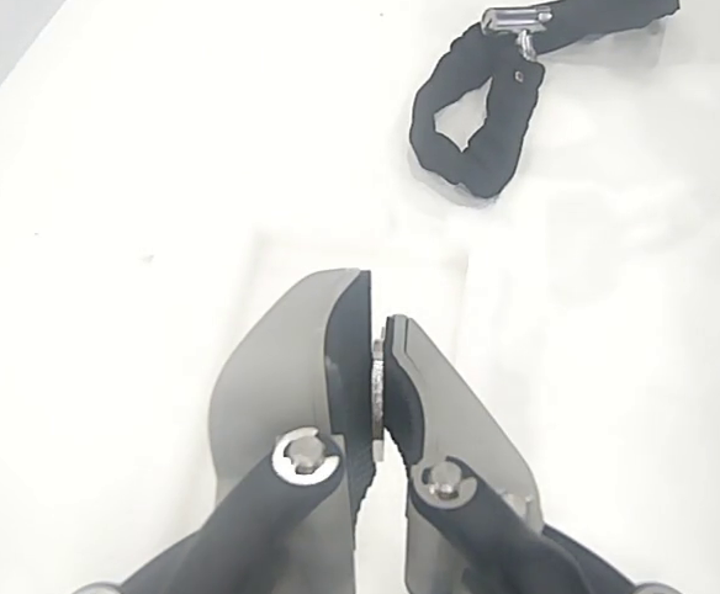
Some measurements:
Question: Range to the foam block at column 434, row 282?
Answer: 0.355 metres.

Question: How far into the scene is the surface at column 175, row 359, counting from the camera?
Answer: 0.350 metres.

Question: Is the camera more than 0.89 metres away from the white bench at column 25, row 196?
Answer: No.

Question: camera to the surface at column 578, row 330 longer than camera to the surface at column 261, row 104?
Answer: No.

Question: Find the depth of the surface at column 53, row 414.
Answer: 0.342 metres.

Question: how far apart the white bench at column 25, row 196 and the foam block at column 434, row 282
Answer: 0.289 metres.

